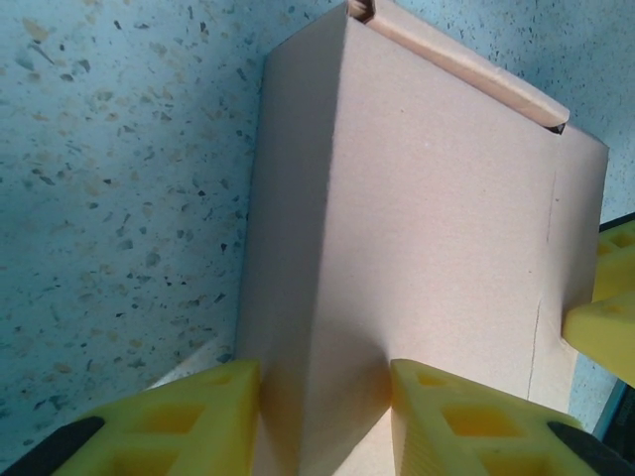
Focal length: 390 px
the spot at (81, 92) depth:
83mm
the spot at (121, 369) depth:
93mm
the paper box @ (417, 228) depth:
95mm
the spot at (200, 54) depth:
98mm
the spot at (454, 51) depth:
95mm
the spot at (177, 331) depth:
100mm
